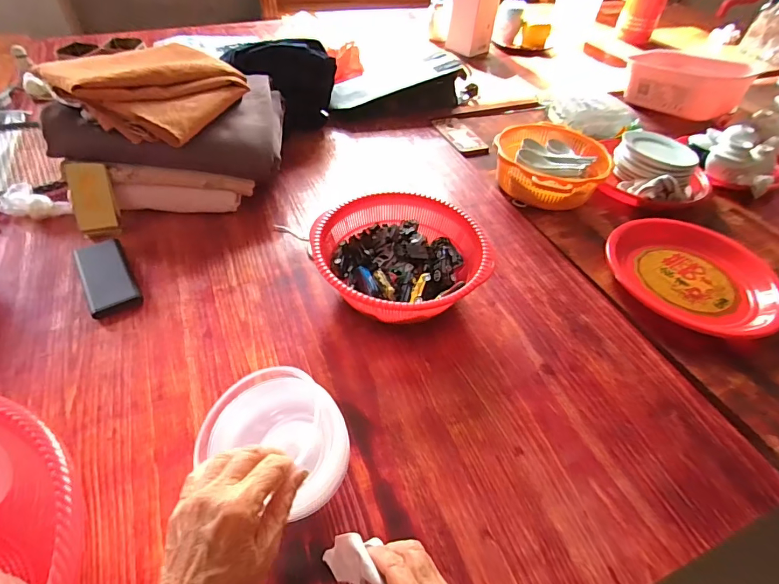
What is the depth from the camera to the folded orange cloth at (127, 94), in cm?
70.4
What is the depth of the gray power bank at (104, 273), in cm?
62.6
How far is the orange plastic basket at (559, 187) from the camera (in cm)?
84.3
